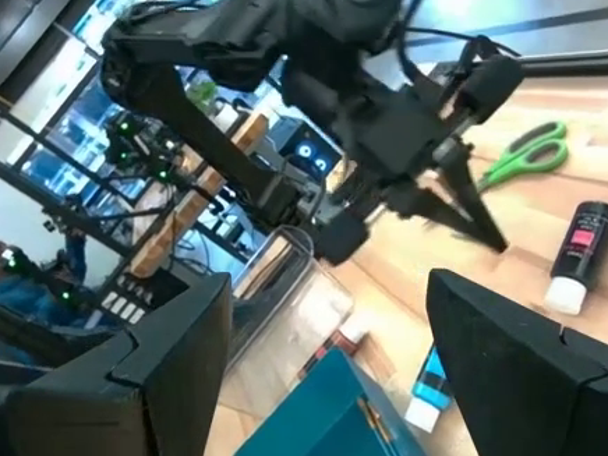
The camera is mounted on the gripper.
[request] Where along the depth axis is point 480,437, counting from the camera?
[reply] Approximately 86 millimeters.
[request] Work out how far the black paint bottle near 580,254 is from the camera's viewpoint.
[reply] The camera is 383 millimeters from the black paint bottle near 580,254.
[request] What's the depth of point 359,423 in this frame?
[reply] Maybe 481 millimeters.
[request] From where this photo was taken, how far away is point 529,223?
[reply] I'd estimate 479 millimeters.
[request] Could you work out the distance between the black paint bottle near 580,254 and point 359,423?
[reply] I get 271 millimeters.
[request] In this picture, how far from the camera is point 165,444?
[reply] I'd estimate 66 millimeters.
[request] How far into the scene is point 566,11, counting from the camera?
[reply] Depth: 2118 millimeters.
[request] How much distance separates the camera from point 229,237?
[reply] About 2772 millimeters from the camera.
